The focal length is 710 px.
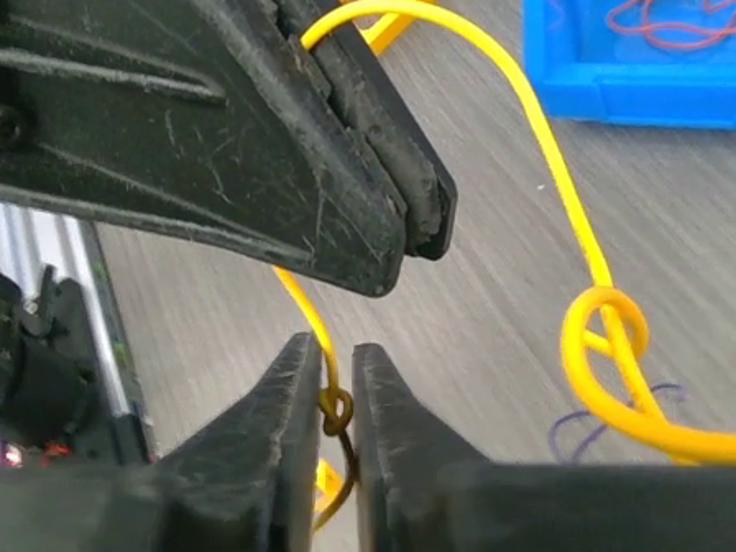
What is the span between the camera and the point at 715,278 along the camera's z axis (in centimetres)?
36.8

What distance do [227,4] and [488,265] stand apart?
0.34 meters

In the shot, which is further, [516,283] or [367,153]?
[516,283]

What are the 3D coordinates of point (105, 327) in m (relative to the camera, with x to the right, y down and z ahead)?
(-0.183, 0.036, 0.492)

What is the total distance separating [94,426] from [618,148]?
36.8 centimetres

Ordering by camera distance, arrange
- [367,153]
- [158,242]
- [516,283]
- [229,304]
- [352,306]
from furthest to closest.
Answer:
1. [158,242]
2. [229,304]
3. [352,306]
4. [516,283]
5. [367,153]

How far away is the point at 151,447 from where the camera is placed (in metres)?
0.44

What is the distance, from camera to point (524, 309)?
0.40 metres

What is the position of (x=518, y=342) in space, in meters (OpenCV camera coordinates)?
(0.082, 0.036, 0.390)

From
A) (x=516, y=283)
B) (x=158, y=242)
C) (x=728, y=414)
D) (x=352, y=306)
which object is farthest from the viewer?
(x=158, y=242)

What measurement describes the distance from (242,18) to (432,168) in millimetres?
33

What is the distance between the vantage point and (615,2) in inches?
18.11

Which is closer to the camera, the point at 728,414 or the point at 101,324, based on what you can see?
the point at 728,414

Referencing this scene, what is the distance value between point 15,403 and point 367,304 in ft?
0.70

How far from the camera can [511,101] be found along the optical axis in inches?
18.40

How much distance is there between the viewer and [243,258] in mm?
486

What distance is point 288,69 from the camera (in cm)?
9.5

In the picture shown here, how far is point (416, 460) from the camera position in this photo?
3.24 inches

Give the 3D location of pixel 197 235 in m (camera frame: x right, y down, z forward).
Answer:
(-0.027, -0.006, 0.110)

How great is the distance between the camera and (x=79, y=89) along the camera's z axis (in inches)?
4.37

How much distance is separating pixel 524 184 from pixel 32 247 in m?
0.39

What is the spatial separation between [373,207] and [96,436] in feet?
1.33

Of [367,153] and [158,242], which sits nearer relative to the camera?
[367,153]
